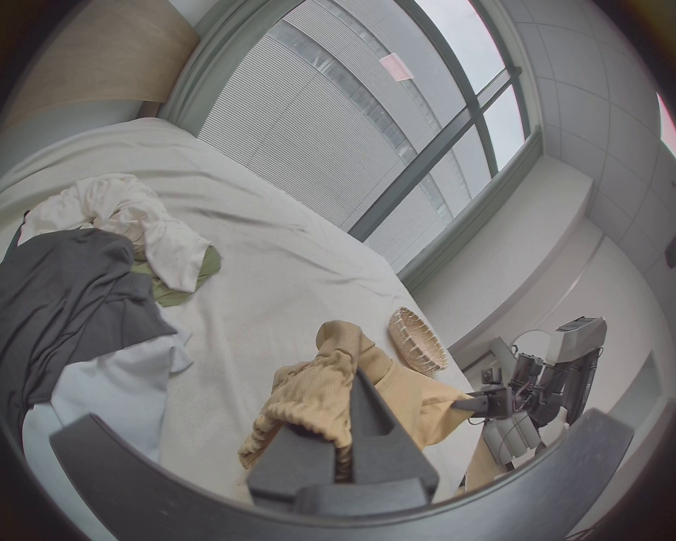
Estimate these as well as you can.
**Any idea how far the spot at pixel (369,201) is from the spot at pixel (196,386)? I need it in centimetres.**
A straight line from the spot at pixel (369,201) to the spot at pixel (196,386) would be 152.0 cm long.

**Who is nearer to the camera, the spot at pixel (429,164) or the spot at pixel (196,386)?**
Looking at the spot at pixel (429,164) and the spot at pixel (196,386), the camera sits closer to the spot at pixel (196,386).

**Can you tell me whether the spot at pixel (463,271) or the spot at pixel (292,175) is closer to the camera?**
Between the spot at pixel (463,271) and the spot at pixel (292,175), the one that comes first in depth is the spot at pixel (292,175).

**What's the camera's distance to the spot at pixel (267,237)? I need it in centimetres.**
The distance from the camera to the spot at pixel (267,237) comes out to 50.3 cm.

**I'm trying to tell which is farther from the camera, the spot at pixel (369,201) or the spot at pixel (197,234).**
Of the spot at pixel (369,201) and the spot at pixel (197,234), the one with the larger depth is the spot at pixel (369,201).

**Please give distance of the spot at pixel (197,234) from the spot at pixel (267,237). I need it in centimetres.**
The spot at pixel (197,234) and the spot at pixel (267,237) are 23.4 cm apart.

**If you measured straight from the spot at pixel (292,175) to the spot at pixel (429,164) with a ruler, what would you get? I need it in centimetres.**
The Euclidean distance from the spot at pixel (292,175) to the spot at pixel (429,164) measures 104.4 cm.

